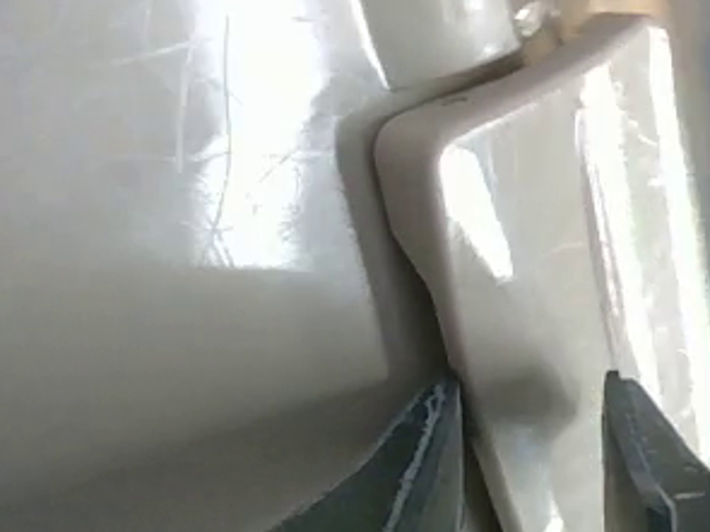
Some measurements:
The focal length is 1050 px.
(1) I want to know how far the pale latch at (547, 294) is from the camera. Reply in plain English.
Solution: The distance from the camera to the pale latch at (547, 294) is 0.156 metres.
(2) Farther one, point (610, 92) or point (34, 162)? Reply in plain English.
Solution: Out of point (610, 92) and point (34, 162), the one further from the camera is point (610, 92).
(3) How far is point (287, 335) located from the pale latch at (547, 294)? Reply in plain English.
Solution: The estimated distance from the pale latch at (547, 294) to point (287, 335) is 0.040 metres.
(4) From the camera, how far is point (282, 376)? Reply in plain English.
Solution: In camera coordinates, point (282, 376) has a depth of 0.144 metres.
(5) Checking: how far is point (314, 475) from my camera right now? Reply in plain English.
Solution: In camera coordinates, point (314, 475) has a depth of 0.149 metres.
